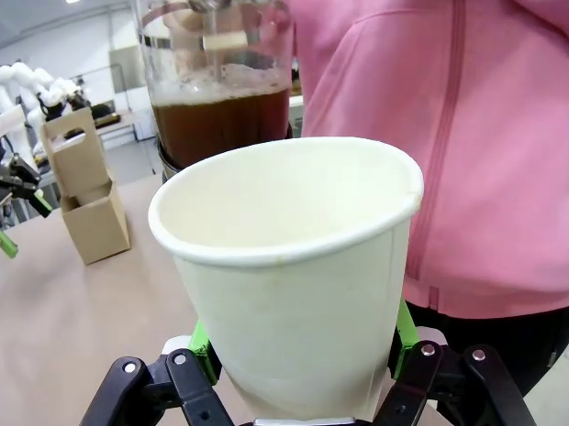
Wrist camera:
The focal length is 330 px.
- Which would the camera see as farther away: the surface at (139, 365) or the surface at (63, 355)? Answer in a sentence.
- Comparing the surface at (139, 365) with the surface at (63, 355), the object at greater depth is the surface at (63, 355).
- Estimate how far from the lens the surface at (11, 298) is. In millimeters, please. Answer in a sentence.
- From the lens, the surface at (11, 298) is about 389 millimeters away.
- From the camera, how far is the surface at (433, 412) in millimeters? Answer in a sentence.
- The distance from the camera to the surface at (433, 412) comes out to 207 millimeters.
